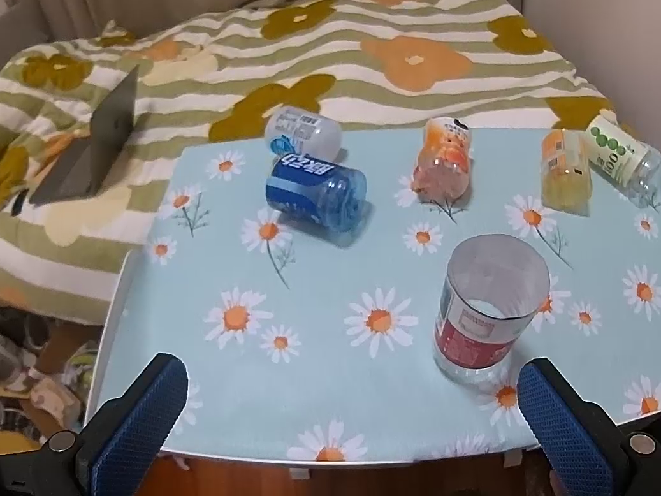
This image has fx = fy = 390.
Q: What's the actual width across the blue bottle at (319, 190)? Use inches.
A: That'd be about 2.3 in.
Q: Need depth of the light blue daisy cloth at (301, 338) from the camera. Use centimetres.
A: I'd say 34.0 cm.
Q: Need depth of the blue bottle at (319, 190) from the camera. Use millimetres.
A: It's roughly 366 mm from the lens.
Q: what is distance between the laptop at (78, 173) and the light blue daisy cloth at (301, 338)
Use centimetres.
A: Best guess: 81.2 cm.
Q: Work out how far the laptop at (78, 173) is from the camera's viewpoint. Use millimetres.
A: 782 mm, roughly.
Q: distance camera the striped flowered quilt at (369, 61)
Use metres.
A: 0.908 m from the camera.
